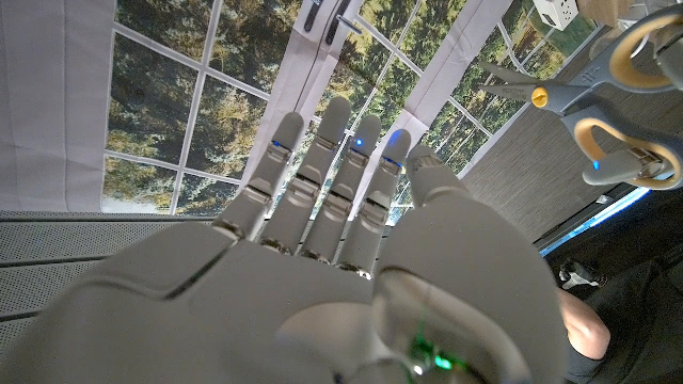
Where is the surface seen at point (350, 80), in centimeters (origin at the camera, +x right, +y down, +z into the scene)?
(1.0, -24.6, 52.7)

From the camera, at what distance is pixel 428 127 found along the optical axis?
0.742 metres

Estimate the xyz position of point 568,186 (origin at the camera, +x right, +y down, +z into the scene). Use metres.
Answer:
(1.385, -0.083, 1.480)

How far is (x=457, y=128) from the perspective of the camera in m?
0.821

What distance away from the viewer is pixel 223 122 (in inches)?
18.69

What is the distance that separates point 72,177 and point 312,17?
0.514 m

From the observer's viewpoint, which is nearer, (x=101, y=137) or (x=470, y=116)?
(x=101, y=137)

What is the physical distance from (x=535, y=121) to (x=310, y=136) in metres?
1.568

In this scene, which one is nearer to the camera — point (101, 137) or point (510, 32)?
point (101, 137)

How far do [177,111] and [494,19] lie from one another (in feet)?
2.518

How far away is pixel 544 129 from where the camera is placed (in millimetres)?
1458

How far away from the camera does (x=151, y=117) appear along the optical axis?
1.399ft

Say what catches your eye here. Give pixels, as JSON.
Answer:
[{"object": "scissors", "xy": [588, 80]}]

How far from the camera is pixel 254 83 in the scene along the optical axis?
0.456 meters

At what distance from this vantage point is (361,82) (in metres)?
0.540

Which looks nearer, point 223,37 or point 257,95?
point 223,37

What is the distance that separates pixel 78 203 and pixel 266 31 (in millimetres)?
472

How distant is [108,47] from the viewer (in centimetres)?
35.9
